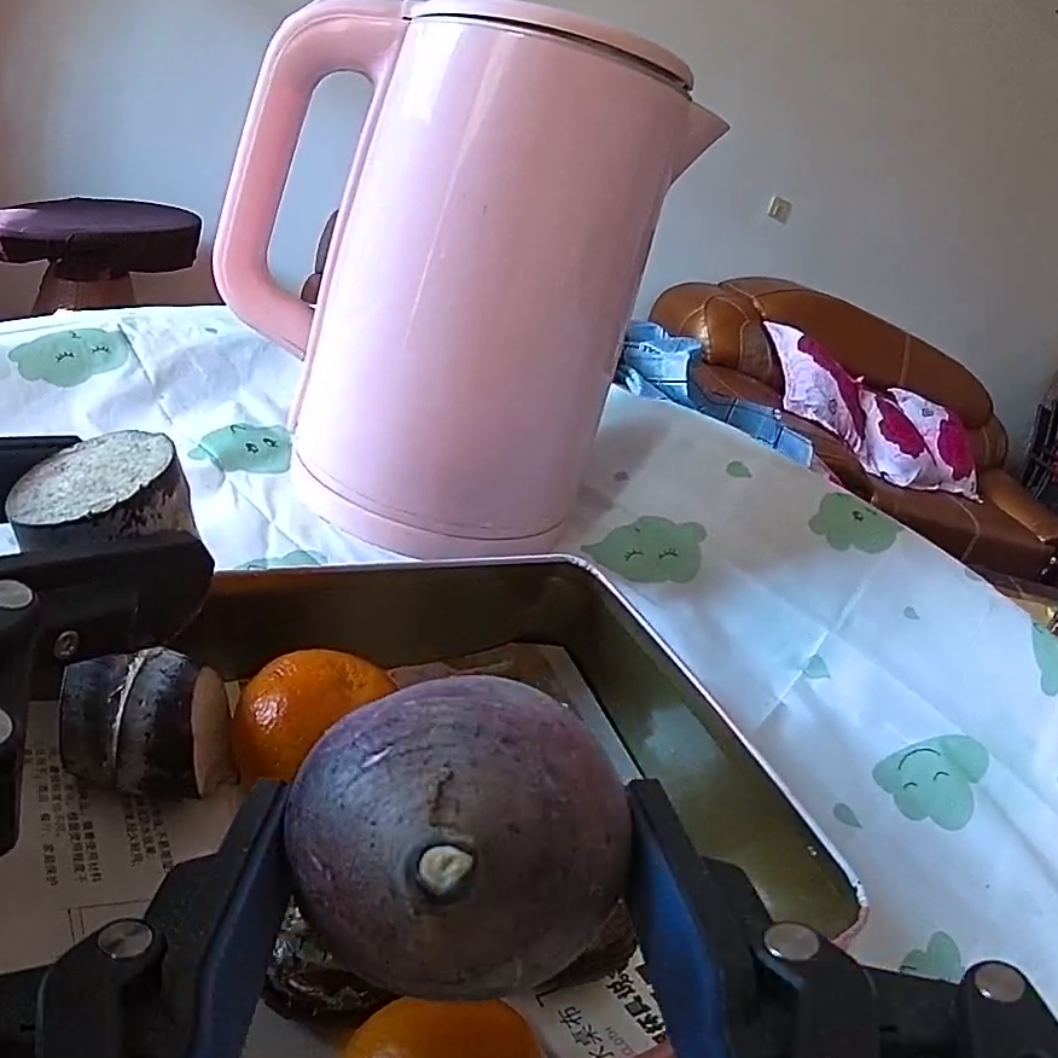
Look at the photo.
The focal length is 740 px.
Q: Which is nearer in depth, the purple fruit or the pink kettle?
A: the purple fruit
Q: How far is the purple fruit located at (459, 820) away from the pink kettle located at (527, 139)? In inches, please.
A: 9.2 inches
Q: Ignore everything else; how wide is the purple fruit? In inches, please.
A: 1.8 inches
